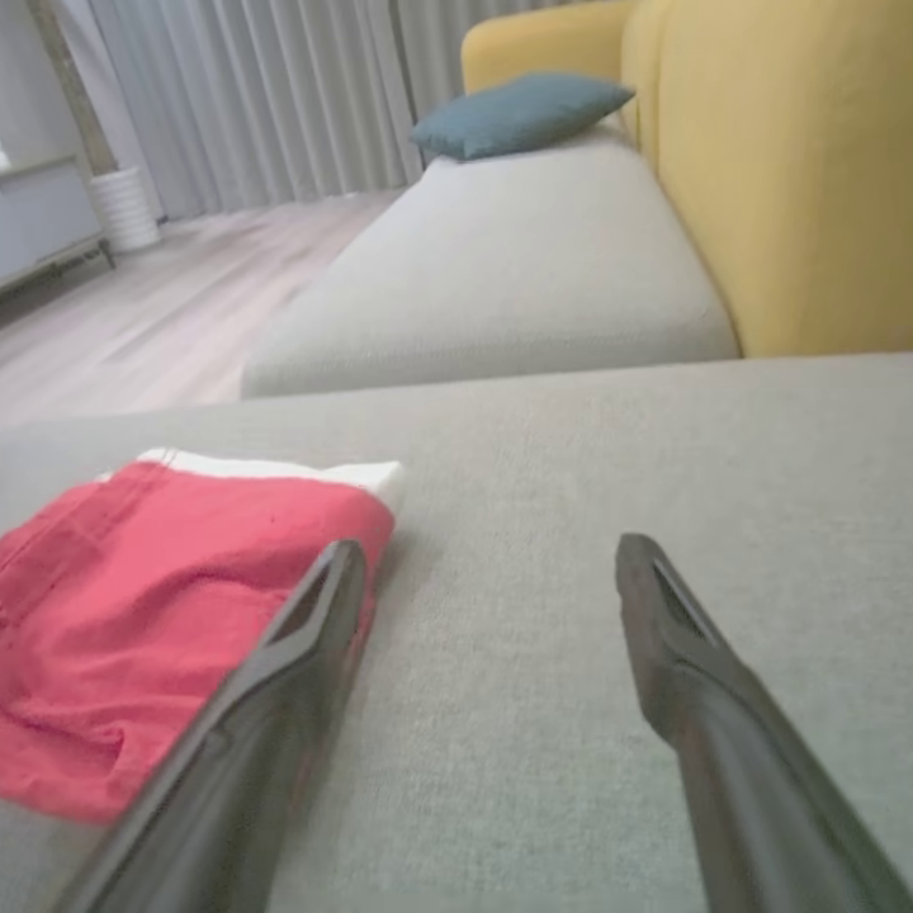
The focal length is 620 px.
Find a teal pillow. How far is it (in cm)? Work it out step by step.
Pixel: (539, 109)
Opposite edges: (424, 149), (610, 84)
Span in pixels = sqrt((610 - 424)^2 + (149 - 84)^2) = 197 px
Real span ≈ 50.9 cm
Distance = focal length * real span / span in pixels = 620 * 50.9 / 197 = 160.2 cm
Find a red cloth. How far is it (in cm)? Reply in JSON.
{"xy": [71, 654], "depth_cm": 22.8}
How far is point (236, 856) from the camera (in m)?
0.06
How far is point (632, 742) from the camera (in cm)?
22.1
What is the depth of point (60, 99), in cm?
290.6
